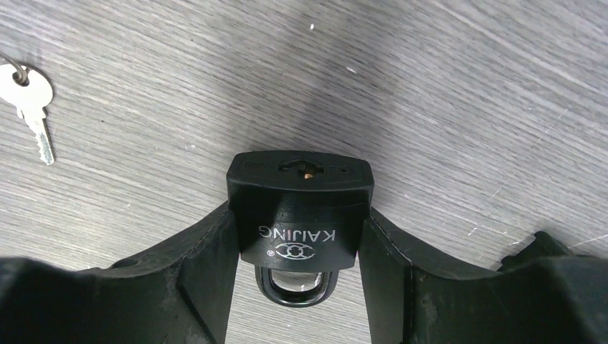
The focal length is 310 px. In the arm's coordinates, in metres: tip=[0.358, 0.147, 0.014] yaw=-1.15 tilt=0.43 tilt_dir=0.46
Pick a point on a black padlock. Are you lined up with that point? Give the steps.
Black padlock: pixel (300, 207)
Going straight down, the gripper lands at: (299, 208)
Offset right in the image ≈ 0.001 m
Offset up in the image ≈ 0.018 m
Image right, in the arm's axes = (cos(yaw), sin(yaw)) = (cos(-1.15), sin(-1.15)) = (0.408, -0.913)
Image up, in the arm's axes = (-sin(yaw), cos(yaw)) = (0.913, 0.408)
Move = offset right × image right + offset up × image up = 0.001 × (0.408, -0.913) + 0.018 × (0.913, 0.408) = (0.017, 0.006) m
Goal = tip + move = (0.358, 0.147) + (0.017, 0.006) = (0.375, 0.153) m
Distance to move = √(0.017² + 0.006²) = 0.018 m
Lined up (within 0.02 m)? 0.018 < 0.02, so yes
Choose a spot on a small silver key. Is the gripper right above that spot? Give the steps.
Small silver key: pixel (33, 100)
Going straight down, the gripper lands at: (299, 208)
Offset right in the image ≈ -0.108 m
Offset up in the image ≈ 0.052 m
Image right, in the arm's axes = (cos(yaw), sin(yaw)) = (cos(-1.15), sin(-1.15)) = (0.408, -0.913)
Image up, in the arm's axes = (-sin(yaw), cos(yaw)) = (0.913, 0.408)
Move = offset right × image right + offset up × image up = -0.108 × (0.408, -0.913) + 0.052 × (0.913, 0.408) = (0.003, 0.120) m
Goal = tip + move = (0.358, 0.147) + (0.003, 0.120) = (0.361, 0.267) m
Distance to move = √(0.003² + 0.120²) = 0.120 m
Lined up (within 0.02 m)? 0.120 ≥ 0.02, so no
